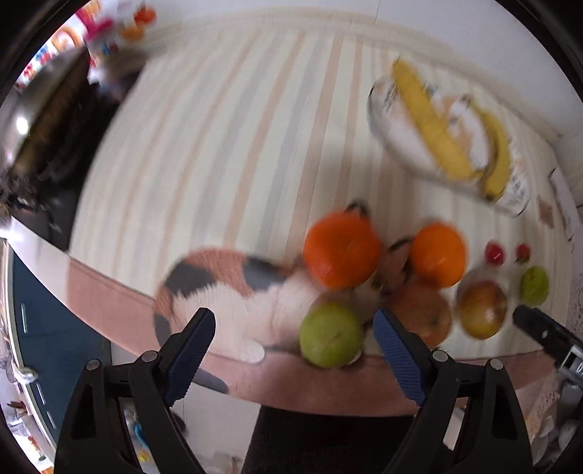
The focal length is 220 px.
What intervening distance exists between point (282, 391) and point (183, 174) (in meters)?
0.261

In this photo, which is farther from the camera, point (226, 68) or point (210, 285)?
point (226, 68)

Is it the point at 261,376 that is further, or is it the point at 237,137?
the point at 237,137

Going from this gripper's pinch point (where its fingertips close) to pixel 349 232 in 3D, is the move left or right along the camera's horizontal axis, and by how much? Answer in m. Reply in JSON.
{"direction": "right", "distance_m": 0.043}

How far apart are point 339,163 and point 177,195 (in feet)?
0.595

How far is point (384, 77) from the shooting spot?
0.766 ft

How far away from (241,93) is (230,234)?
7.44 inches

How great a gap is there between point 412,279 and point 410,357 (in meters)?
0.154

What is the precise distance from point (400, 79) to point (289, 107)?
14.1cm

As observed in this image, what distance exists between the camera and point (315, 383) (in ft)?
0.638

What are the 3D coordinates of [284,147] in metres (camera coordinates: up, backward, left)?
(0.108, -0.225, 0.010)

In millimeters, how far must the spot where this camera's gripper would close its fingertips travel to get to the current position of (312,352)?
52

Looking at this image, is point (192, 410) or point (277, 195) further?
point (192, 410)

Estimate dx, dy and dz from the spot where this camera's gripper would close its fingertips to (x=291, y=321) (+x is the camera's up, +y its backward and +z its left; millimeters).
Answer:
(-35, -73, 1)

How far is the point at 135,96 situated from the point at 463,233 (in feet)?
1.783

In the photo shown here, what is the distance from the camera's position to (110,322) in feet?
0.696

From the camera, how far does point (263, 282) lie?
20.9cm

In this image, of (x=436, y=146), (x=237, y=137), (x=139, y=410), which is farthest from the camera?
(x=237, y=137)

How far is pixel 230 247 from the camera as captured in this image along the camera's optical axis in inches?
8.46

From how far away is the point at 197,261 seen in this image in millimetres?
215

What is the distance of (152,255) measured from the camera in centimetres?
21.8

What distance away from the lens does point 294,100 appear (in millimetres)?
232

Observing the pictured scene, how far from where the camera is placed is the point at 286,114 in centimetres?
23.0

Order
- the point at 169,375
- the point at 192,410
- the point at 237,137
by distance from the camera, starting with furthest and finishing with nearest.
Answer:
1. the point at 192,410
2. the point at 237,137
3. the point at 169,375

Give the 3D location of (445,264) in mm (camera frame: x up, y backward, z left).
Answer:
(-15, -157, -127)

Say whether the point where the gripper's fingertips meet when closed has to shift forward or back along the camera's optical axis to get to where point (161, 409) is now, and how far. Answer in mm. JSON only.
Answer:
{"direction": "back", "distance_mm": 88}

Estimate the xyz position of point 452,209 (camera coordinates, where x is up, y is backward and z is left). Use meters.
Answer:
(0.044, -0.208, -0.183)
